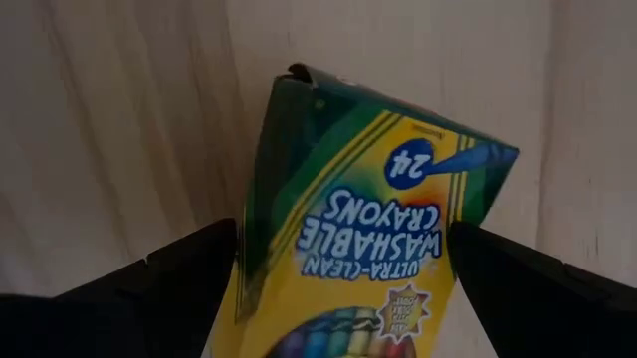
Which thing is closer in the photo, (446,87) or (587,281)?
(587,281)

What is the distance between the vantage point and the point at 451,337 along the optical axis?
143mm

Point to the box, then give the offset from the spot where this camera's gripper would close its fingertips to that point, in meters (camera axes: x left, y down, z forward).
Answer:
[368, 248], offset (-0.003, -0.001, -0.021)

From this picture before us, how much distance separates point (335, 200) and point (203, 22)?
6.4 centimetres

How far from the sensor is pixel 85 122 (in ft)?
0.307

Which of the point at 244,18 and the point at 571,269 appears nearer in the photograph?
the point at 571,269

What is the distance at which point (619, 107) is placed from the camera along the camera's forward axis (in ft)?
0.408

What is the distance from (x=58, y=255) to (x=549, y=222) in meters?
0.184

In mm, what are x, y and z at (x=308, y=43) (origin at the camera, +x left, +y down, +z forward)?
(4, -42, 98)

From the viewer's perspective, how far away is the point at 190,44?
9.3cm

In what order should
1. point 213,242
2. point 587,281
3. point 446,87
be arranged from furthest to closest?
1. point 446,87
2. point 213,242
3. point 587,281

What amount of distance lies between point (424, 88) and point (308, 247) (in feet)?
0.218

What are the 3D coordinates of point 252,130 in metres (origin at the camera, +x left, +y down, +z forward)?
(0.022, -0.016, 0.102)

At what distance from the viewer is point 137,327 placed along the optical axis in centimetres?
5.6

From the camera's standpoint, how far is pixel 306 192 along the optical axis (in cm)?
7.9

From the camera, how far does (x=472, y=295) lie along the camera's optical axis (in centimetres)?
9.5

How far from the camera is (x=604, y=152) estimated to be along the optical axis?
12.9cm

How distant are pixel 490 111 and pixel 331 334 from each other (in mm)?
93
